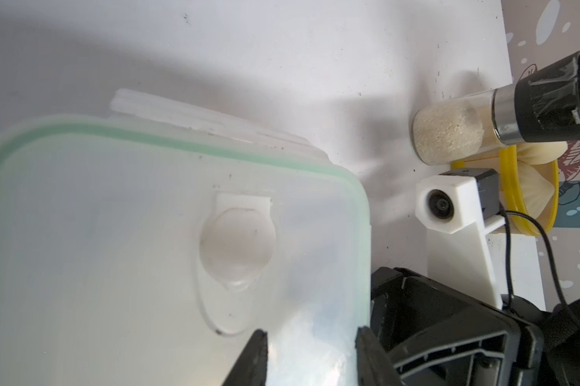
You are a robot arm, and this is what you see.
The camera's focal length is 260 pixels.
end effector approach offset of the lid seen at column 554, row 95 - 0.14m
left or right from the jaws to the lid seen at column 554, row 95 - right
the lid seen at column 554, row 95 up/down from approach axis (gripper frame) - 0.06m up
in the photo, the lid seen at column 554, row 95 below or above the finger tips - above
